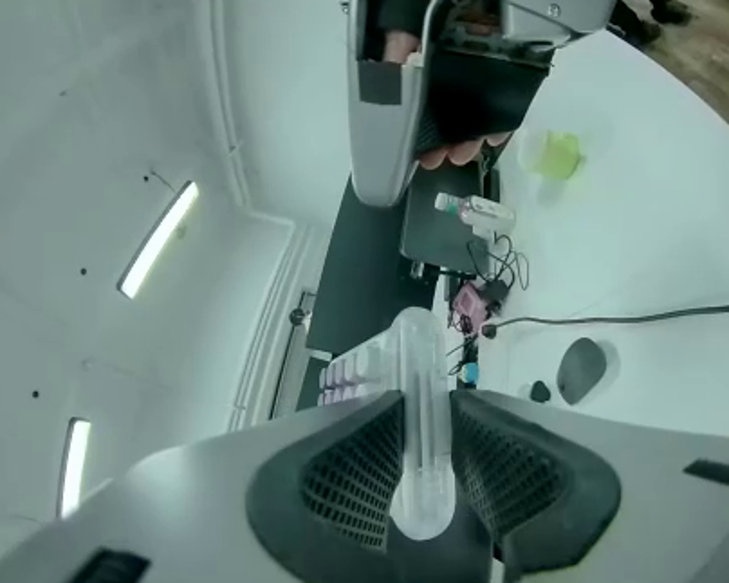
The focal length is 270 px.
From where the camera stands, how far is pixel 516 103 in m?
0.12

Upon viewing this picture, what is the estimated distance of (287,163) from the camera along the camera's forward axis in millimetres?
3161

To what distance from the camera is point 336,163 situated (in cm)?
300.6

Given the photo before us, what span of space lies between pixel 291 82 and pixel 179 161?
5.180 feet

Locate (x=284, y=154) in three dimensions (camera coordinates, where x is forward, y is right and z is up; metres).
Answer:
(3.048, -1.017, 1.616)

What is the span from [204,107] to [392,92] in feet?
11.98

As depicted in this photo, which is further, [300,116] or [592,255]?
[300,116]

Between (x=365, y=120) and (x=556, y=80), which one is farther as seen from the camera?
(x=556, y=80)

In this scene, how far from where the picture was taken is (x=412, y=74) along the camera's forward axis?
89mm

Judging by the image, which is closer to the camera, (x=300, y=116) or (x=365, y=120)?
(x=365, y=120)

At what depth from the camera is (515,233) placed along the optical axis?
23.01 inches

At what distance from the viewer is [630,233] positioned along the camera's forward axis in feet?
0.86

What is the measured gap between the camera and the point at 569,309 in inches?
14.71

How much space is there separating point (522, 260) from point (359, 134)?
1.819ft

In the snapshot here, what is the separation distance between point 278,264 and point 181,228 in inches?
49.11

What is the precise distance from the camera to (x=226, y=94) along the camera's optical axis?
2365 millimetres

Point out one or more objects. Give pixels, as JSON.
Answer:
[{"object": "calculator", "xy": [419, 403]}]

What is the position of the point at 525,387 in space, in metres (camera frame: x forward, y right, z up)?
(0.452, 0.298, -0.192)
